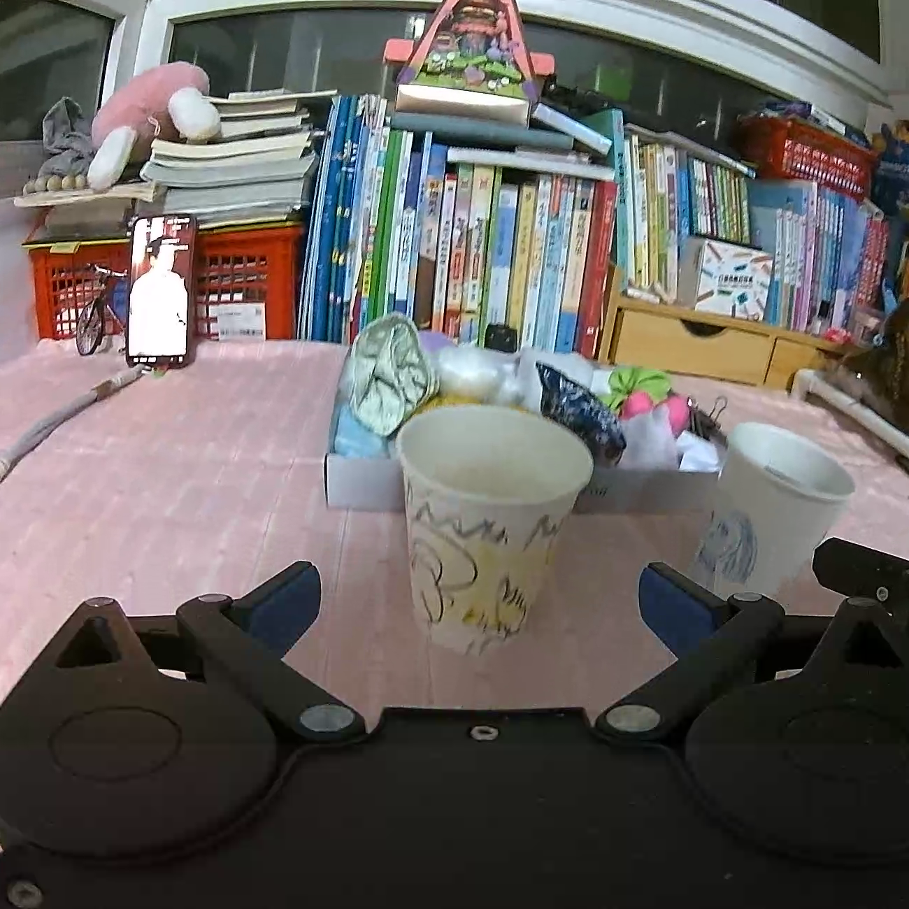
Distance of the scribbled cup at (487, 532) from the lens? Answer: approx. 17.5 cm
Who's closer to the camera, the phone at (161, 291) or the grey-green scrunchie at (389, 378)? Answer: the grey-green scrunchie
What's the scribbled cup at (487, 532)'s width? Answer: approx. 6.0 cm
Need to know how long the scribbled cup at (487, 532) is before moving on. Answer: approx. 10.0 cm
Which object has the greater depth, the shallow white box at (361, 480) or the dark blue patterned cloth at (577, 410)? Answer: the dark blue patterned cloth
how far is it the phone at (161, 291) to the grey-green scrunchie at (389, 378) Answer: approx. 31.0 cm
